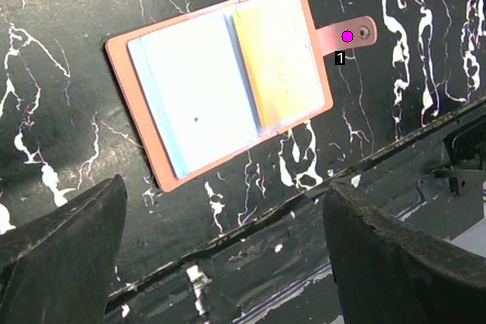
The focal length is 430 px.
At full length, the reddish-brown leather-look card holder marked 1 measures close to 18.5 cm.
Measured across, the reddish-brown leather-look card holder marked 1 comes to 10.0 cm.
